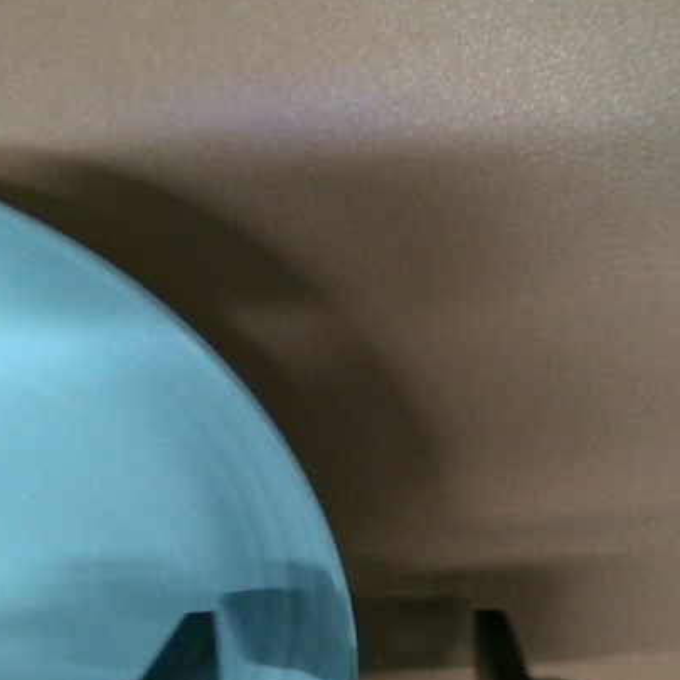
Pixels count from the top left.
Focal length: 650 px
Relative to the gripper, the blue plate at x=32, y=497 is on the left.
In the wrist camera frame, the gripper points at the blue plate at x=32, y=497 by going up.
